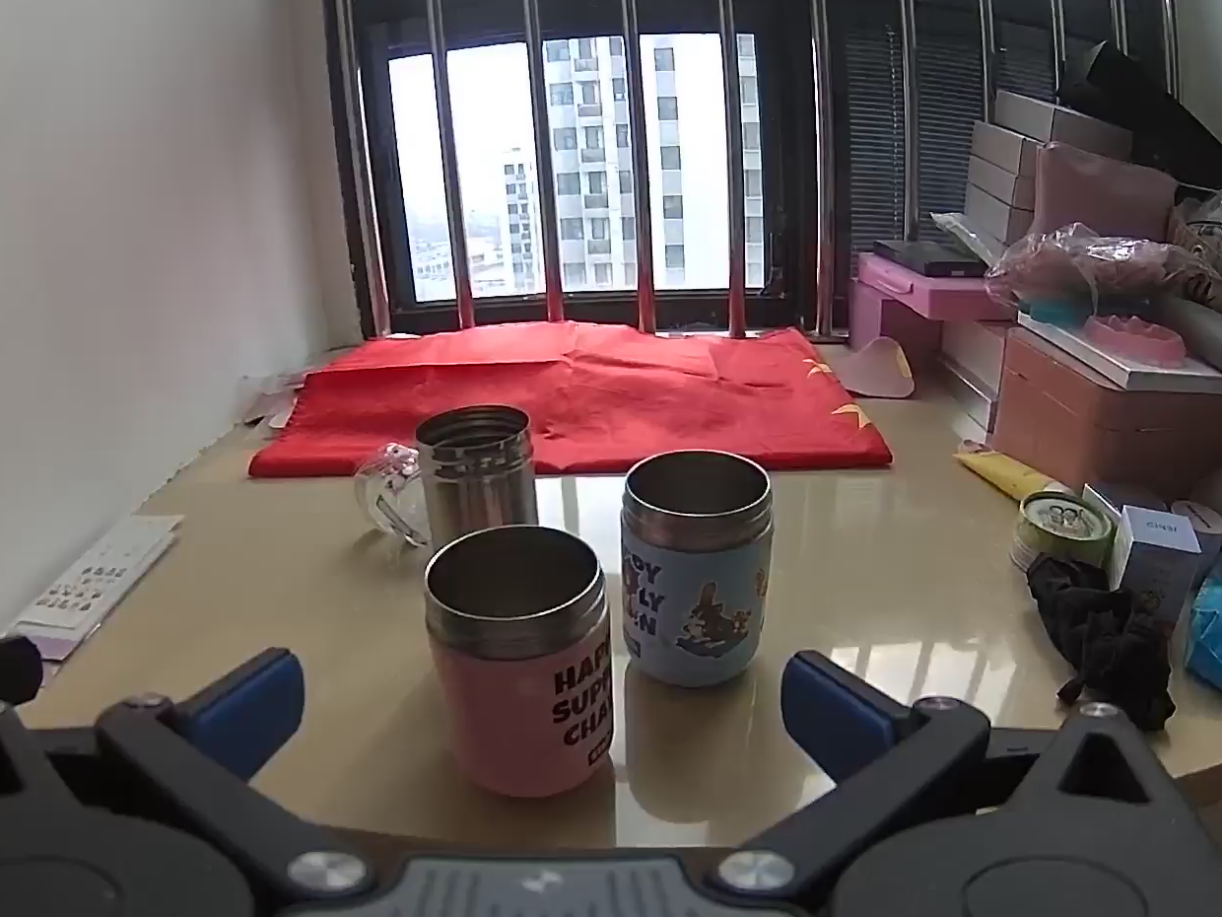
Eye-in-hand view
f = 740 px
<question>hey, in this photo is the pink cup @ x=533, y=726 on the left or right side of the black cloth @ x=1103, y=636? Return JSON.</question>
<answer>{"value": "left"}</answer>
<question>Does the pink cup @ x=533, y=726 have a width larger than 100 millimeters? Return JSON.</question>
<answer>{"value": false}</answer>
